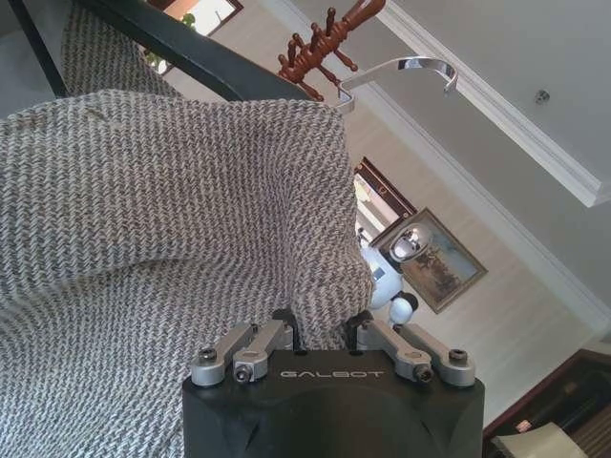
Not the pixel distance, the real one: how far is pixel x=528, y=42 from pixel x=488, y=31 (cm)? 28 cm.
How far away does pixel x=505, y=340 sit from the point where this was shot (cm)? 326 cm.
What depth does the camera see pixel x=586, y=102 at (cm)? 205 cm.
